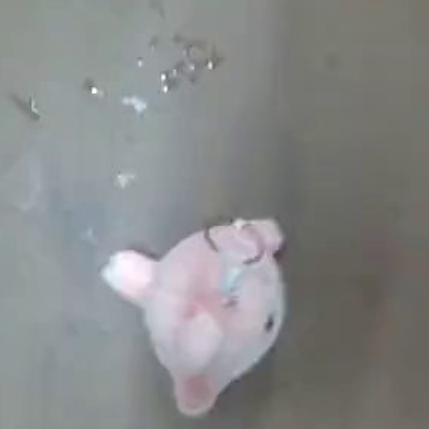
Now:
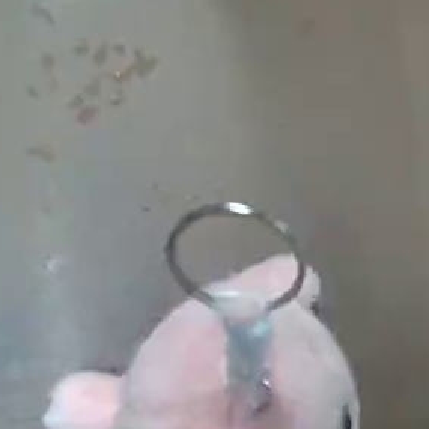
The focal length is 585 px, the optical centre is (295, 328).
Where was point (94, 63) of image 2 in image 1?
[183, 51]
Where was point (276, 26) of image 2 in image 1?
[310, 54]
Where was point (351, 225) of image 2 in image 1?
[321, 203]
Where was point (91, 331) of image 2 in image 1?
[142, 227]
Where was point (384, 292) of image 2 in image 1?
[329, 252]
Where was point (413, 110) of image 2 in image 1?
[384, 137]
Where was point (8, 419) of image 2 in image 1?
[80, 267]
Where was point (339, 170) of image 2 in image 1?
[324, 165]
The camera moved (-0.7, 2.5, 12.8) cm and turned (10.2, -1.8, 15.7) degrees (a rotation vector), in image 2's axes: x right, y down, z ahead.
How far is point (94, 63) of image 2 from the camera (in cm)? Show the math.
In image 1: (183, 51)
Lens distortion: small
Without the rotation = (183, 51) rotated by (-10.2, 1.8, -15.7) degrees = (155, 205)
Shift in y = 205 - 63 = 142 px
Pixels from centre = 205 - 328 = -123 px
Depth = (focal length × move down - pixels from centre × move ahead) / shift = (585 × 2.5 - (-123) × 12.8) / 142 = (1462.5 - (-1574.4)) / 142 = 3036.9 / 142 = 21.4 cm
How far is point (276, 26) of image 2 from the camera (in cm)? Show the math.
In image 1: (310, 54)
Lens distortion: small
Without the rotation = (310, 54) rotated by (-10.2, 1.8, -15.7) degrees = (270, 175)
Shift in y = 175 - 26 = 149 px
Pixels from centre = 175 - 328 = -153 px
Depth = (focal length × move down - pixels from centre × move ahead) / shift = (585 × 2.5 - (-153) × 12.8) / 149 = (1462.5 - (-1958.4)) / 149 = 3420.9 / 149 = 23.0 cm
